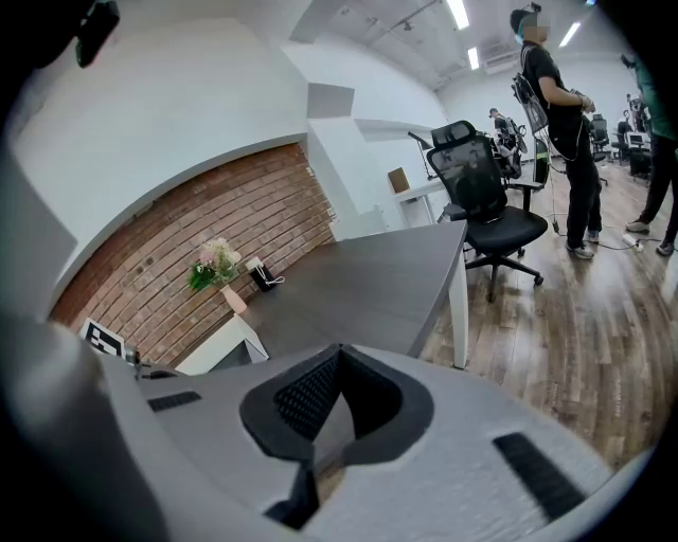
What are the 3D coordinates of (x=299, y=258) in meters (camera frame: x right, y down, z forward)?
(-0.247, -0.043, 0.943)

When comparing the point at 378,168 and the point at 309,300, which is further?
the point at 378,168

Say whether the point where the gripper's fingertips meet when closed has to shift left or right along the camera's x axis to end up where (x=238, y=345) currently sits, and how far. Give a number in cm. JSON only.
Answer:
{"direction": "left", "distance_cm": 18.2}

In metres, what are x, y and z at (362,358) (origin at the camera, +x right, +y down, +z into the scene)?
(0.013, 0.053, 0.084)

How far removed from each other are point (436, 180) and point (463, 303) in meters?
1.204

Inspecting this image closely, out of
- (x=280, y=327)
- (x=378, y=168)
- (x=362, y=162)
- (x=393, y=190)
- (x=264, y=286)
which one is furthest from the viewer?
(x=393, y=190)

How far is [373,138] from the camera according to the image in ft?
4.480

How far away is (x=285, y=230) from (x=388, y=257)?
26.81 inches

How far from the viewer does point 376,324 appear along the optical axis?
242 millimetres

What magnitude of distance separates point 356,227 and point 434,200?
2.037 meters

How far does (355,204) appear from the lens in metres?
0.948

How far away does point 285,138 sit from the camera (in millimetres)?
752

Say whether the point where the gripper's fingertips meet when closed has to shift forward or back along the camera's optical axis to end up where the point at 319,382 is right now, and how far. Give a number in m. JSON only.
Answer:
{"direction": "back", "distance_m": 0.029}

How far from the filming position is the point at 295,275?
699mm

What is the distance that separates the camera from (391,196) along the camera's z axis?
1.144 m

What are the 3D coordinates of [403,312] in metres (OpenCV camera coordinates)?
(0.098, 0.073, 0.235)

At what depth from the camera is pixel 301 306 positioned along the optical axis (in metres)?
0.419

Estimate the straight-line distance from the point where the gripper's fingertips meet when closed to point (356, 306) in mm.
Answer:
207

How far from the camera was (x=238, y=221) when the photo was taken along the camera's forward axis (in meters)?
0.744

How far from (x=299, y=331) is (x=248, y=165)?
93.9 centimetres

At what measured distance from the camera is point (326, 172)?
922 mm

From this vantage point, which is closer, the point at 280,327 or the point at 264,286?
the point at 280,327

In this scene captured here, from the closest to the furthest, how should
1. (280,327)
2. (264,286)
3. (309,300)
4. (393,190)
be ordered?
1. (280,327)
2. (309,300)
3. (264,286)
4. (393,190)

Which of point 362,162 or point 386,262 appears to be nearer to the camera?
point 386,262

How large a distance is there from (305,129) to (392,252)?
3.099 feet

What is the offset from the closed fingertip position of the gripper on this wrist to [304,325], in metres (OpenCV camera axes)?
(-0.072, 0.078, 0.228)

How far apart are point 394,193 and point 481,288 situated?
1.162 metres
